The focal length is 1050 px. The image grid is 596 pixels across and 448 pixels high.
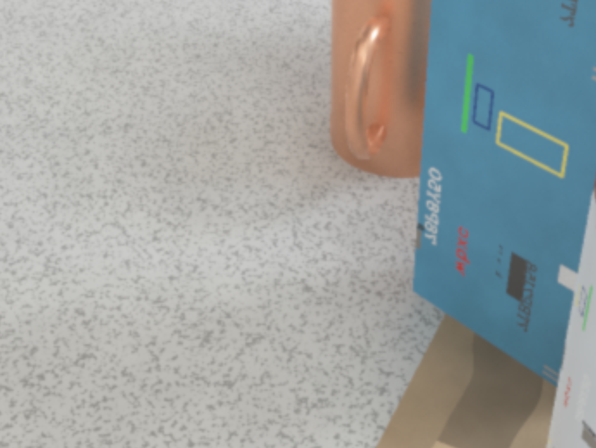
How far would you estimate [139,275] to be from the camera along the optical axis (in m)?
0.481

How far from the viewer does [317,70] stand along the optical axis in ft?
2.040

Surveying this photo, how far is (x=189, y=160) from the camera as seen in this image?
551mm

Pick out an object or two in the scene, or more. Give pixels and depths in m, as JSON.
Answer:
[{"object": "mug", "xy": [396, 40], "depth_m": 0.487}, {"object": "box", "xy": [524, 101], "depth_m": 0.367}]

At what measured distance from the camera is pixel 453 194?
41.8 cm

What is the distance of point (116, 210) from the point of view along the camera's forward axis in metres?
0.519

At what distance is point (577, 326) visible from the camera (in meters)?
0.294

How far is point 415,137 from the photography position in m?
0.521
